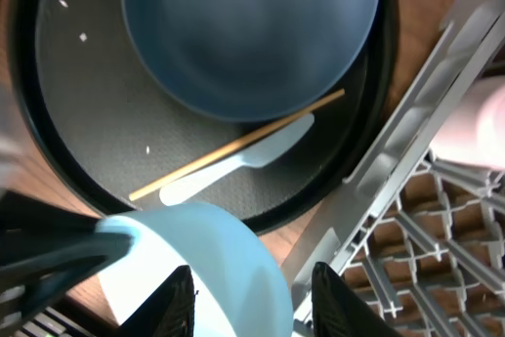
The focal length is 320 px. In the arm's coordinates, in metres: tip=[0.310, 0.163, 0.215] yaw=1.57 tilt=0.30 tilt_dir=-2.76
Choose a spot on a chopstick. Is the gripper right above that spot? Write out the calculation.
Chopstick: pixel (234, 146)
Spot straight below the gripper: (280, 177)
Gap right in the image ≈ -0.045 m
Gap up in the image ≈ 0.030 m
Image right, in the arm's axes = (cos(yaw), sin(yaw)) = (cos(1.57), sin(1.57)) = (0.001, 1.000)
Image up, in the arm's axes = (-sin(yaw), cos(yaw)) = (-1.000, 0.001)
Move = gap right * image right + gap up * image up = -0.045 * (0.001, 1.000) + 0.030 * (-1.000, 0.001) = (-0.030, -0.045) m
Goal = tip + move = (0.310, 0.163) + (-0.030, -0.045) = (0.280, 0.118) m
Distance to move = sqrt((-0.030)^2 + (-0.045)^2) = 0.054 m
Lined up (within 0.02 m)? 0.054 >= 0.02, so no
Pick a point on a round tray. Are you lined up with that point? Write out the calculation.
Round tray: pixel (103, 116)
Spot straight below the gripper: (280, 177)
Gap right in the image ≈ -0.184 m
Gap up in the image ≈ 0.059 m
Image right, in the arm's axes = (cos(yaw), sin(yaw)) = (cos(1.57), sin(1.57)) = (0.001, 1.000)
Image up, in the arm's axes = (-sin(yaw), cos(yaw)) = (-1.000, 0.001)
Move = gap right * image right + gap up * image up = -0.184 * (0.001, 1.000) + 0.059 * (-1.000, 0.001) = (-0.059, -0.184) m
Goal = tip + move = (0.310, 0.163) + (-0.059, -0.184) = (0.251, -0.021) m
Distance to move = sqrt((-0.059)^2 + (-0.184)^2) = 0.193 m
Lined up (within 0.02 m)? 0.193 >= 0.02, so no
